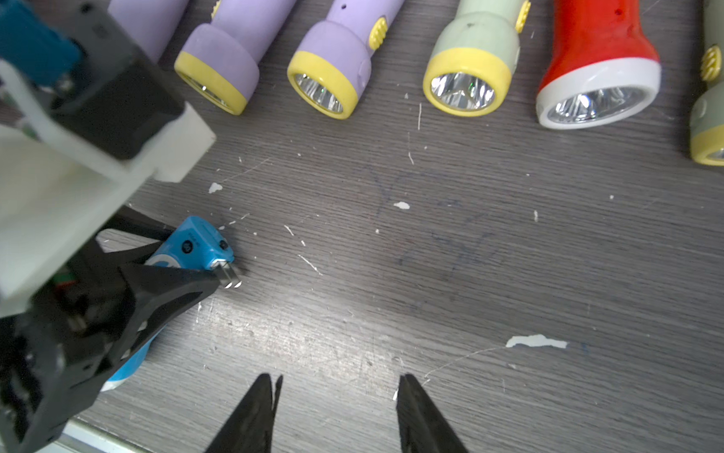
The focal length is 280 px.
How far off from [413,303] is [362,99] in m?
0.13

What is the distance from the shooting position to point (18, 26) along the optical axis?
0.200ft

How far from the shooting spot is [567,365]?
6.88 inches

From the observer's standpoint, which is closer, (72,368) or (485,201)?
(72,368)

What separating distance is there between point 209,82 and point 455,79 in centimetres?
14.2

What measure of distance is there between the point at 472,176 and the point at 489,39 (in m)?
0.07

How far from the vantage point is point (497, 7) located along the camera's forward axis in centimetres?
14.7

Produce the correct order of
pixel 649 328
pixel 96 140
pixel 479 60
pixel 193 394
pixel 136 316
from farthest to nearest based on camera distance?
pixel 193 394, pixel 649 328, pixel 479 60, pixel 136 316, pixel 96 140

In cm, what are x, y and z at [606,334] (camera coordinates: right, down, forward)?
(14.0, 5.8, 17.3)

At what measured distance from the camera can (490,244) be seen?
0.595 feet

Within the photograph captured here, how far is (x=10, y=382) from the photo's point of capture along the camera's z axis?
0.10 meters

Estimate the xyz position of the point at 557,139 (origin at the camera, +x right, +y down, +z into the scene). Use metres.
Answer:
(0.118, -0.049, 0.180)

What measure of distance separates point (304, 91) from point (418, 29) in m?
0.09

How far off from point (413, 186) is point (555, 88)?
84 millimetres

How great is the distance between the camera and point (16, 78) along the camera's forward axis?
0.07 m

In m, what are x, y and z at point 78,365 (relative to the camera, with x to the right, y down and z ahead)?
(-0.104, 0.047, 0.095)

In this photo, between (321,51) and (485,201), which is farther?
(485,201)

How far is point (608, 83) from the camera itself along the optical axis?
136 millimetres

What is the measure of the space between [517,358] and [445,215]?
9.1 centimetres

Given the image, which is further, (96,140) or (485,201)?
(485,201)

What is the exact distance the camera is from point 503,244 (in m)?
0.18

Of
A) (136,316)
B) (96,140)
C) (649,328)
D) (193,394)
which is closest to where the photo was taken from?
(96,140)

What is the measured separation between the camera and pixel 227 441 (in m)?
0.06
